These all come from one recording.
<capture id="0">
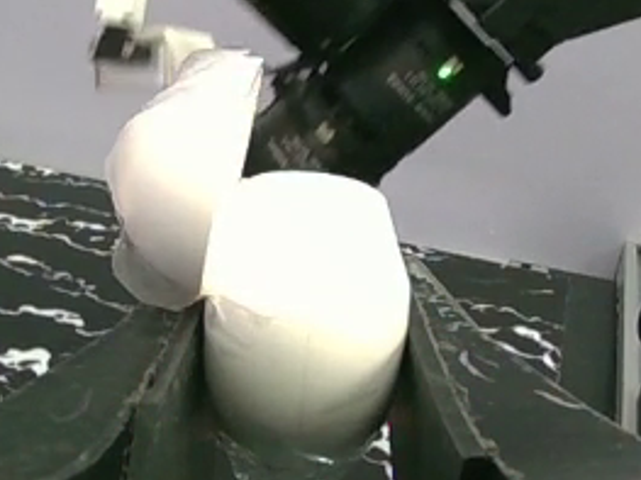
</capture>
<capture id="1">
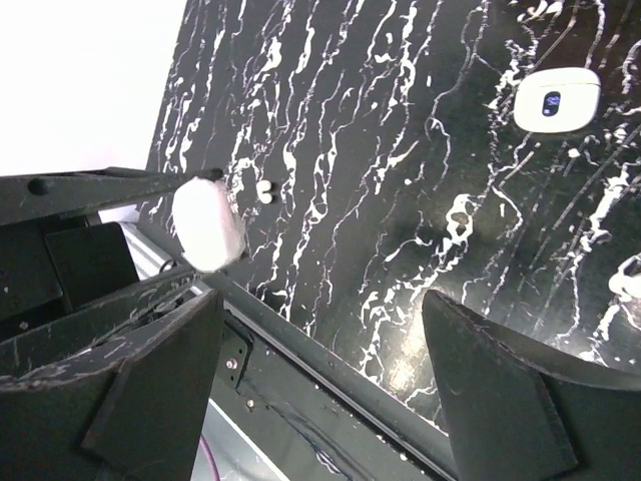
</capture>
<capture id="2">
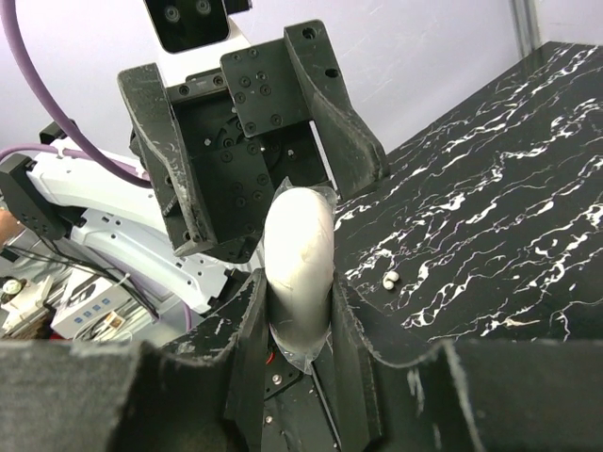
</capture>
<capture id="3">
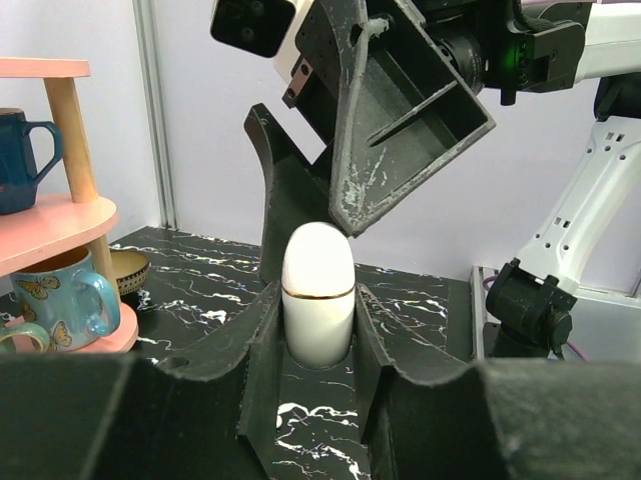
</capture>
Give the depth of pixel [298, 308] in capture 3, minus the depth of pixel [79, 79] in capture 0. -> -80.9 cm
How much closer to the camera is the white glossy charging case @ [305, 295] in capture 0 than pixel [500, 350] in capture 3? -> 38.9 cm
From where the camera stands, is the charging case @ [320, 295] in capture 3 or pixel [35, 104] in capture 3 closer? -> the charging case @ [320, 295] in capture 3
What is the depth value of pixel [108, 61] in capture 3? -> approx. 75.5 cm
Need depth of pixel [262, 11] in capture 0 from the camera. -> approx. 37.0 cm
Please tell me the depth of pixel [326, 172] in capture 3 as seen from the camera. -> approx. 23.8 cm
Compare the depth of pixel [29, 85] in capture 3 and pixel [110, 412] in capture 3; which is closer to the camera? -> pixel [110, 412] in capture 3
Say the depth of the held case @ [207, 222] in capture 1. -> approx. 16.1 cm
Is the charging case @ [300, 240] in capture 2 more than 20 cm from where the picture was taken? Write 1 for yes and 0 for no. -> 0
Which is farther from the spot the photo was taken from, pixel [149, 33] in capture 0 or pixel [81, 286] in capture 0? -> pixel [81, 286] in capture 0
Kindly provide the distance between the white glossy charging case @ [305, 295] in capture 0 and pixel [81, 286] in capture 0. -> approx. 65.1 cm
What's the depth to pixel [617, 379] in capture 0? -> approx. 68.5 cm
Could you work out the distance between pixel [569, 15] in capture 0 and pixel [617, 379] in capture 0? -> approx. 38.9 cm
